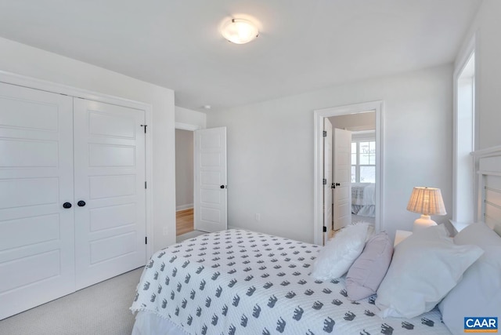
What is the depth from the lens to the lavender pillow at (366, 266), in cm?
135.1
